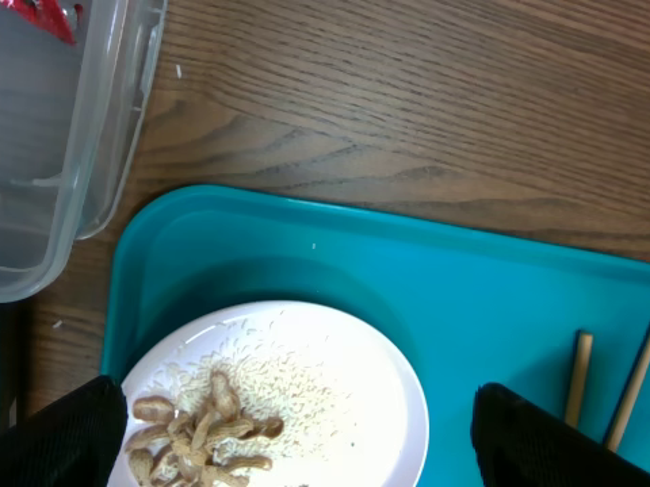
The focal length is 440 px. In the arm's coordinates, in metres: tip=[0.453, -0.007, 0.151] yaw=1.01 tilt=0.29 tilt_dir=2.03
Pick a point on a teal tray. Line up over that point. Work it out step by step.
Teal tray: pixel (481, 299)
Going straight down, the gripper lands at: (257, 248)
Error right in the image ≈ 0.138 m
Error up in the image ≈ -0.035 m
Image right, in the arm's axes = (cos(yaw), sin(yaw)) = (cos(1.01), sin(1.01)) = (0.532, 0.847)
Image up, in the arm's axes = (-sin(yaw), cos(yaw)) = (-0.847, 0.532)
Move = error right * image right + error up * image up = 0.138 * (0.532, 0.847) + (-0.035) * (-0.847, 0.532) = (0.103, 0.098) m
Goal = tip + move = (0.453, -0.007) + (0.103, 0.098) = (0.556, 0.091) m
Distance to move = sqrt(0.103^2 + 0.098^2) = 0.142 m
Lined up before moving (within 0.02 m)? 0.142 >= 0.02, so no
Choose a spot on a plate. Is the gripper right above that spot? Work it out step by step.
Plate: pixel (301, 340)
Going straight down, the gripper lands at: (257, 248)
Error right in the image ≈ 0.024 m
Error up in the image ≈ -0.052 m
Image right, in the arm's axes = (cos(yaw), sin(yaw)) = (cos(1.01), sin(1.01)) = (0.532, 0.847)
Image up, in the arm's axes = (-sin(yaw), cos(yaw)) = (-0.847, 0.532)
Move = error right * image right + error up * image up = 0.024 * (0.532, 0.847) + (-0.052) * (-0.847, 0.532) = (0.057, -0.007) m
Goal = tip + move = (0.453, -0.007) + (0.057, -0.007) = (0.510, -0.014) m
Distance to move = sqrt(0.057^2 + (-0.007)^2) = 0.057 m
Lined up (within 0.02 m)? 0.057 >= 0.02, so no
